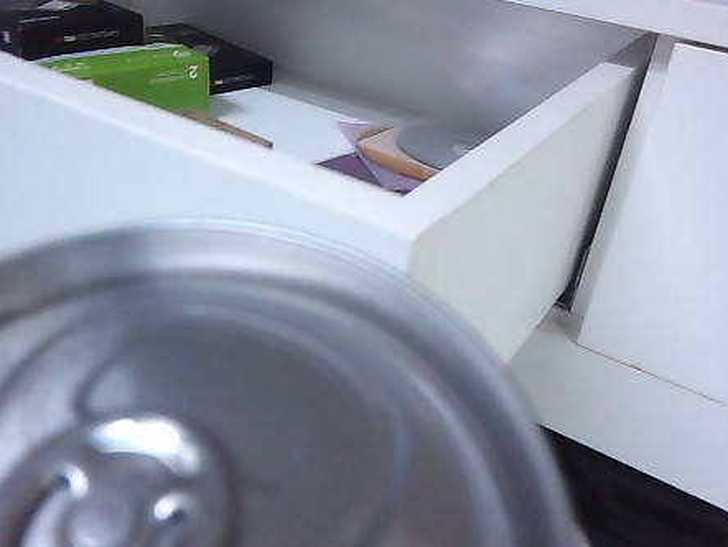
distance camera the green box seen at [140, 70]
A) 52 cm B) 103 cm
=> A
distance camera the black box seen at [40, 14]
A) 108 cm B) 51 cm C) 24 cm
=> B
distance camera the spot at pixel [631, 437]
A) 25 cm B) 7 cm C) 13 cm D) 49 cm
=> D
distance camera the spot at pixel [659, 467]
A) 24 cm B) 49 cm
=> B
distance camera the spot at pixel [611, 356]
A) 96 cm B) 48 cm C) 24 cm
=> B
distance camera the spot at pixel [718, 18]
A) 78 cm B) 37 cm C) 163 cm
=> B
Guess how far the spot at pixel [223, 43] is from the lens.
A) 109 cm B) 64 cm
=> B
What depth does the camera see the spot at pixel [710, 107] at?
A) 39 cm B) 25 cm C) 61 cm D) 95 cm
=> A
